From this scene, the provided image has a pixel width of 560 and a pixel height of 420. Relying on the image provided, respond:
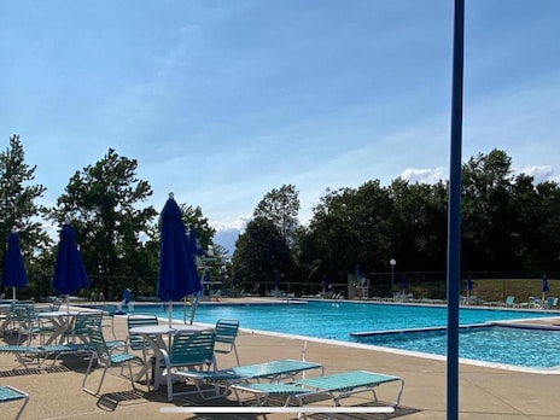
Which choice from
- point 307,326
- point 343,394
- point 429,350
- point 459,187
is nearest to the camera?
point 459,187

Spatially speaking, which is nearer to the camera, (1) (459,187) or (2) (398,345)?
(1) (459,187)

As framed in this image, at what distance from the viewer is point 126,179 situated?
32.7 metres

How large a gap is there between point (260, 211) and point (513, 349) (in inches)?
1349

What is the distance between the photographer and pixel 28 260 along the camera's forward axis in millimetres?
30422

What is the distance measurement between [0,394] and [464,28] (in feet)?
14.2

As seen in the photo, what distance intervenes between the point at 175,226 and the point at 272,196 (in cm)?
4029

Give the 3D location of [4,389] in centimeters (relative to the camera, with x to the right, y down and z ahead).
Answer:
(-227, 147, 475)

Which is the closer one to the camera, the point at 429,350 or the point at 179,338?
the point at 179,338

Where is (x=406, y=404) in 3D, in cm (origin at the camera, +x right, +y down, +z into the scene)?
(129, 200, 592)

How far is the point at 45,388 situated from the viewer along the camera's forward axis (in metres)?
6.63

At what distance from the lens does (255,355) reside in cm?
932

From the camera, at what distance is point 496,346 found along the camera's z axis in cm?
1430

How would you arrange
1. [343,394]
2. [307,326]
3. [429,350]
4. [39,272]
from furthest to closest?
1. [39,272]
2. [307,326]
3. [429,350]
4. [343,394]

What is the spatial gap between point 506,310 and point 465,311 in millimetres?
1774

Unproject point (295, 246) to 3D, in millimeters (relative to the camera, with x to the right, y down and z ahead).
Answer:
(1221, 2977, 46687)

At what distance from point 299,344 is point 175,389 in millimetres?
4458

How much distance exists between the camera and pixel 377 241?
44.2 meters

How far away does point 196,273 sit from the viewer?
24.9 feet

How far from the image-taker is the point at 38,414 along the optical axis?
17.6 feet

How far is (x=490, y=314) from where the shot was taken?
81.2ft

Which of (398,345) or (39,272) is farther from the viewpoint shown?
(39,272)

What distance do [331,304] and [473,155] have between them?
75.5 feet
